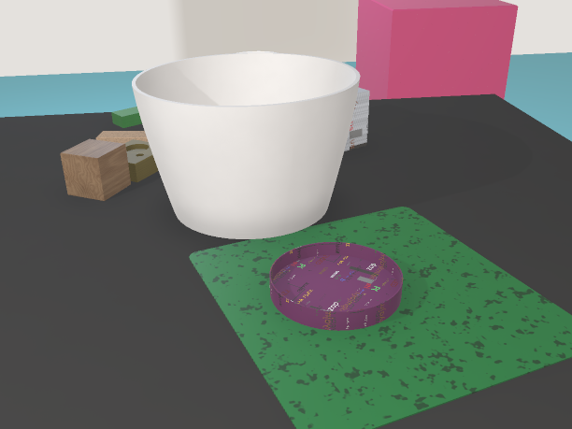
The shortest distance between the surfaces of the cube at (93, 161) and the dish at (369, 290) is 0.287m.
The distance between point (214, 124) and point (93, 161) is 0.235m.
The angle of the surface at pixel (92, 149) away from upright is 90 deg.
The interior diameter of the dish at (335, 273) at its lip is 0.121m.
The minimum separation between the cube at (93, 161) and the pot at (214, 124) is 0.069m.
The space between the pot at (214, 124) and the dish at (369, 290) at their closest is 0.056m.
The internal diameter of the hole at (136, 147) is 0.034m.
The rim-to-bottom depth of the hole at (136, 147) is 0.008m.
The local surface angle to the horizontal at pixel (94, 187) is 90 deg.
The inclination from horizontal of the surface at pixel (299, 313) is 89 deg.
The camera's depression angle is 26 deg.
